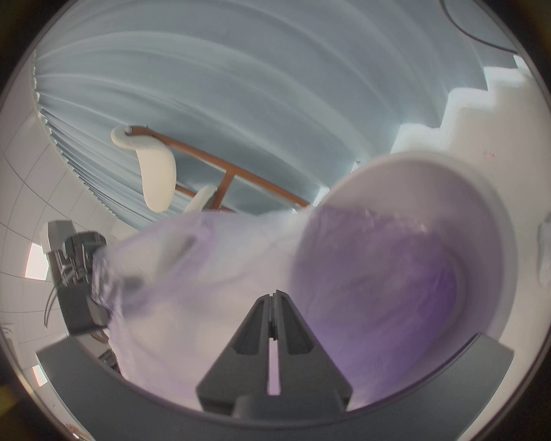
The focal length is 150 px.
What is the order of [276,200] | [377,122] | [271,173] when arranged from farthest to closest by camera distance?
1. [276,200]
2. [271,173]
3. [377,122]

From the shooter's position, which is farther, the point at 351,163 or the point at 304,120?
the point at 351,163

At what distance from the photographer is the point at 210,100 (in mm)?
334

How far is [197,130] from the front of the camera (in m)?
0.436

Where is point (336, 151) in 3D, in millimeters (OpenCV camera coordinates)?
(197, -219, 421)

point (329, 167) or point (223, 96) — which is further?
point (329, 167)

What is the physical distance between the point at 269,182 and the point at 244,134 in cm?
17.0

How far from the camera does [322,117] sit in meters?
0.331

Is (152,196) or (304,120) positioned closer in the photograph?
(304,120)

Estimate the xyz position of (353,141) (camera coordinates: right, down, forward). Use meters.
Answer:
(0.224, -0.227, 0.359)

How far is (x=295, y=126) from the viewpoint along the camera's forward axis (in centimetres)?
38.4

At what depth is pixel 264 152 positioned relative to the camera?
0.436 meters

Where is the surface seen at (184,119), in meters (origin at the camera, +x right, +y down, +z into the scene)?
(-0.323, -0.364, 0.412)

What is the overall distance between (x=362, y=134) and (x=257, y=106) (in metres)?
0.303

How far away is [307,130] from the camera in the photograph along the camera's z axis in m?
0.389

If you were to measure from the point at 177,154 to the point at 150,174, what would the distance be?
0.467ft

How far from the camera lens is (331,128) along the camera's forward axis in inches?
13.88

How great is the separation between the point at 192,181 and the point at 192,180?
0.010 meters

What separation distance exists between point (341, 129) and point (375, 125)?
10.2 cm

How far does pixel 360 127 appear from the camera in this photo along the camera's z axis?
33.1 cm

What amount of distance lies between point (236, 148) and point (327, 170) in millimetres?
313

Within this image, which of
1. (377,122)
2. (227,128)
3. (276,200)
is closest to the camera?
(377,122)

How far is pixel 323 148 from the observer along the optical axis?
42.1 centimetres
